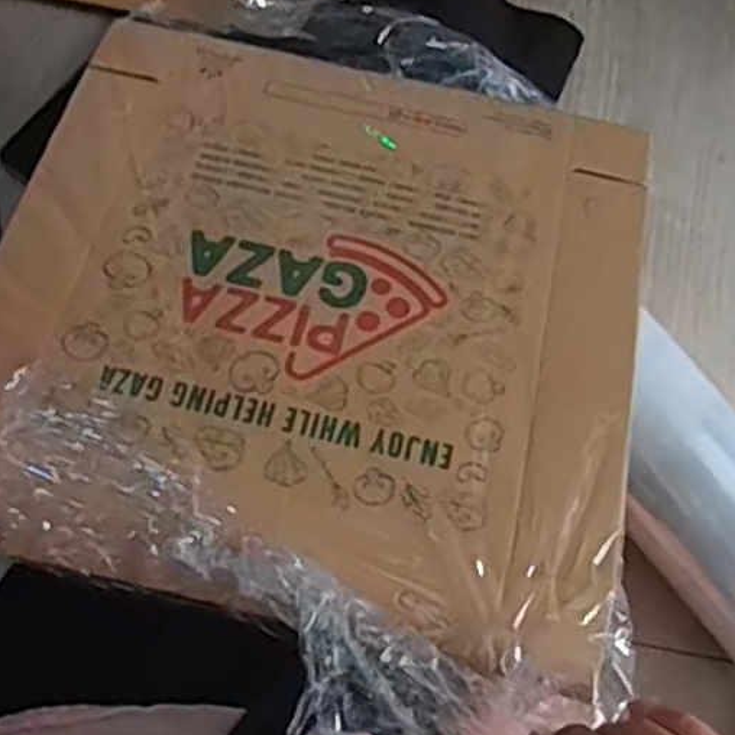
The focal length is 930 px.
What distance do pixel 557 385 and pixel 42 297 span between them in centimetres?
22.3

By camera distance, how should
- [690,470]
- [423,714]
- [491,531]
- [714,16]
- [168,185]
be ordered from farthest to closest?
[714,16] → [690,470] → [168,185] → [491,531] → [423,714]

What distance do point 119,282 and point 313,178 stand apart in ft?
0.340

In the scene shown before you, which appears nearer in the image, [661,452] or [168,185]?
[168,185]

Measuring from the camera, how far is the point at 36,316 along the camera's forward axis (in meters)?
0.393

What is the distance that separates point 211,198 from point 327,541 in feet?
0.560

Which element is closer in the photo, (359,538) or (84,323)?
(359,538)

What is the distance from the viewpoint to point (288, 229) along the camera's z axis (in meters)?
0.420

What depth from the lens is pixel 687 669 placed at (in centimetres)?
51.6

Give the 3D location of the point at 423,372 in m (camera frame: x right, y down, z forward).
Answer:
(0.023, 0.002, 0.391)

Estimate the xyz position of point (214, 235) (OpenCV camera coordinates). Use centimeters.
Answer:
(-6.9, -5.9, 41.7)

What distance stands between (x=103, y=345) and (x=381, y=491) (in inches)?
5.17

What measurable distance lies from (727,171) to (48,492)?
457 millimetres

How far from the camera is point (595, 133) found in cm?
46.3

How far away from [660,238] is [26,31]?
0.433m

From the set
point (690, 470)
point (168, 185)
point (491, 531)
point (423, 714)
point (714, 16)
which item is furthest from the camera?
point (714, 16)

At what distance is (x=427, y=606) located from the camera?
35.0 cm

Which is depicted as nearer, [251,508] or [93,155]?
[251,508]

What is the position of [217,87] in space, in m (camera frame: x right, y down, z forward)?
(-0.075, -0.139, 0.463)

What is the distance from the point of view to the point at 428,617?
349mm

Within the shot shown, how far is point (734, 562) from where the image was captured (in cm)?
45.8

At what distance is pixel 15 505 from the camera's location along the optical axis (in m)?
0.363

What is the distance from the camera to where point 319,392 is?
1.256 ft
